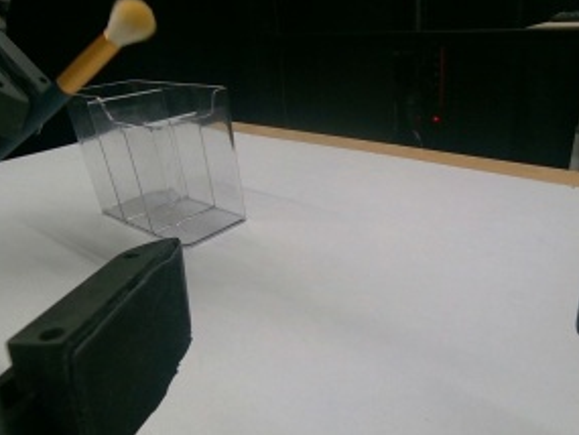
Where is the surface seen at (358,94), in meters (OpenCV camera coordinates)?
(0.260, -0.456, 1.628)

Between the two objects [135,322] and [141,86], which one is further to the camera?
[141,86]

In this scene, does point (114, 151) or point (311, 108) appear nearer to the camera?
point (114, 151)

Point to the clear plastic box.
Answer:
(163, 161)

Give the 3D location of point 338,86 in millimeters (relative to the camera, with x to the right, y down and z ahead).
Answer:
(183, -481, 1622)

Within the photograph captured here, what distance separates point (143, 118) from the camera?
0.364 metres

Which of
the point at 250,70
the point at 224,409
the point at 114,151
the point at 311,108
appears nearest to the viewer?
the point at 224,409

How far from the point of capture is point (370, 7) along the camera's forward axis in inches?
58.40

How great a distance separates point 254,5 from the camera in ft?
4.852

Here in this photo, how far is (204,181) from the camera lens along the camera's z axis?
0.324 meters

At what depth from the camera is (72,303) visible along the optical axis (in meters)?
0.067

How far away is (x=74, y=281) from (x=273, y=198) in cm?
16.6

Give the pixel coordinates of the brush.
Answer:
(68, 74)

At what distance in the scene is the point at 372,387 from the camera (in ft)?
0.601

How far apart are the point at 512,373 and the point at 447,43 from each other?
3.588ft

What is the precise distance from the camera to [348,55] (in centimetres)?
157.3

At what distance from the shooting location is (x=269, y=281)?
0.890ft

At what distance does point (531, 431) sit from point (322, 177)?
12.06 inches

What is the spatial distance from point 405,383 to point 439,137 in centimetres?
200.0
